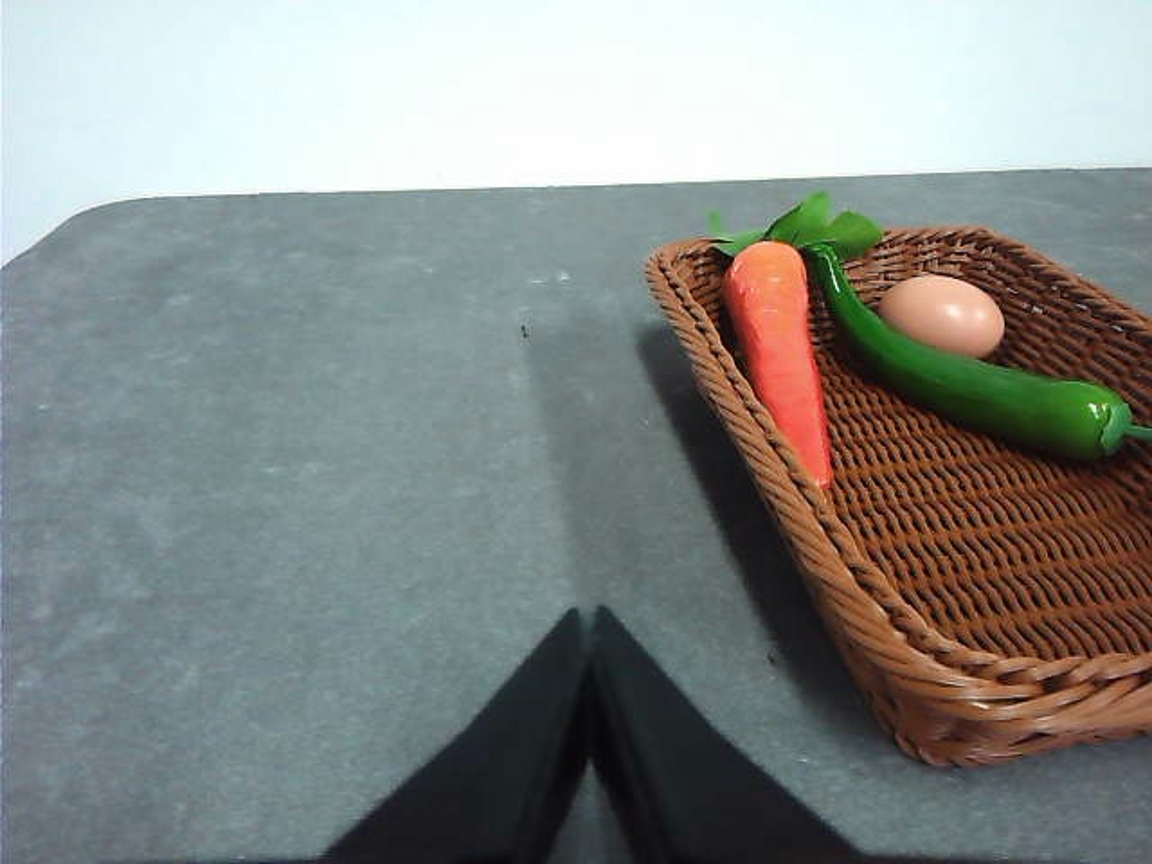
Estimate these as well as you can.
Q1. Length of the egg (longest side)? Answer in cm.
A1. Tip to tip, the egg measures about 5.5 centimeters.

